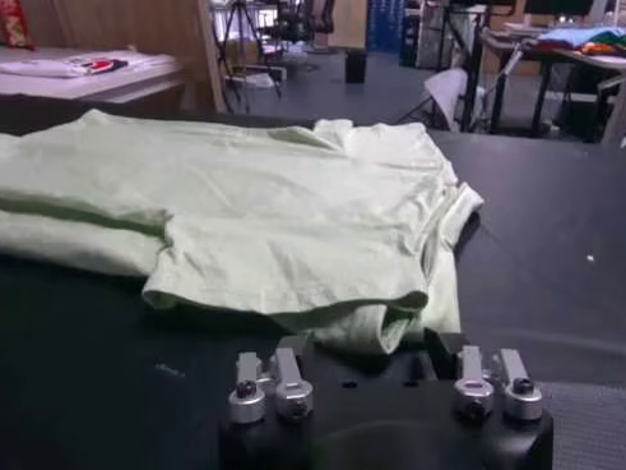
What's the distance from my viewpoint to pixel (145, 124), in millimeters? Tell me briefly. The depth of pixel (145, 124) is 610 millimeters.
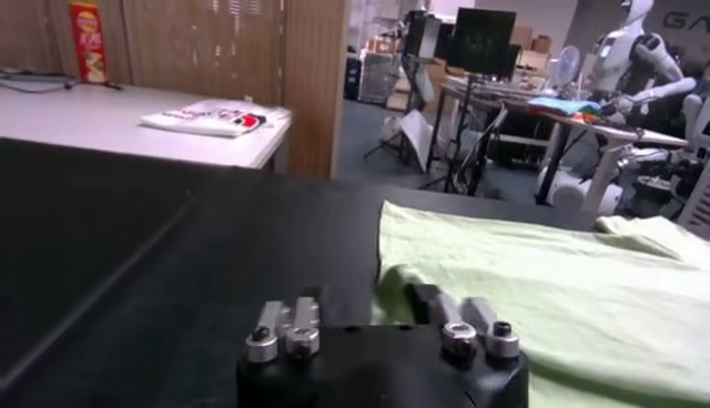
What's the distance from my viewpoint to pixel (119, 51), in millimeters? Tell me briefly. The depth of pixel (119, 51) is 1164 millimeters.
